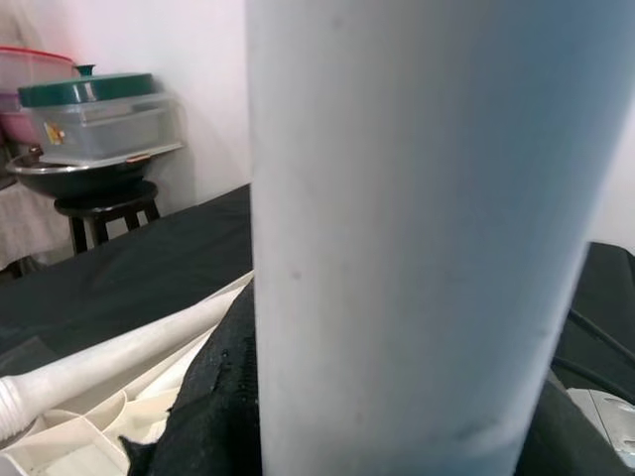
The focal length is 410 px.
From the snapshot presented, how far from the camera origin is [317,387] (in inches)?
2.32

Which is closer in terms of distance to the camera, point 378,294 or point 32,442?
point 378,294

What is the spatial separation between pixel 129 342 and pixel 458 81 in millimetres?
431

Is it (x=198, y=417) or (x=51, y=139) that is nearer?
(x=198, y=417)

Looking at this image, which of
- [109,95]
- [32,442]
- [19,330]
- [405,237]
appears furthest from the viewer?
[109,95]

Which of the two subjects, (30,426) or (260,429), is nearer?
(260,429)

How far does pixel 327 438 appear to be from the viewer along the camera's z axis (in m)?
0.061

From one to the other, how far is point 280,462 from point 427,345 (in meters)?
0.032

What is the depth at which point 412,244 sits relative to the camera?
50mm

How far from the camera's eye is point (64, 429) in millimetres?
305

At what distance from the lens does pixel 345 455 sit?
61 mm

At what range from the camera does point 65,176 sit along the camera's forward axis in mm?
847

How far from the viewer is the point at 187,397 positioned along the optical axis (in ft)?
0.211

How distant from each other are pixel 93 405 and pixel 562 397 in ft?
1.318

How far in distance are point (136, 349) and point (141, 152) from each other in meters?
0.698

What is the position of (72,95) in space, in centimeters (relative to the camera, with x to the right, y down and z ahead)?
(-53.4, -31.1, 85.2)

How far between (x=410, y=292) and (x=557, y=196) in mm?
22

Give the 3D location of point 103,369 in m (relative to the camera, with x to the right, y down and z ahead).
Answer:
(-0.199, 0.119, 0.365)

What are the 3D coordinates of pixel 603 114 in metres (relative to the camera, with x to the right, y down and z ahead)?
(0.034, -0.015, 0.047)

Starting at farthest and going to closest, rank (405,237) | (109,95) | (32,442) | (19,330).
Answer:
(109,95) → (19,330) → (32,442) → (405,237)

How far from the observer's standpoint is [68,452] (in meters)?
0.301

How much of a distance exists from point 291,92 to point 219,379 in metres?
0.046

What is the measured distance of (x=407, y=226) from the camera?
4.9 centimetres
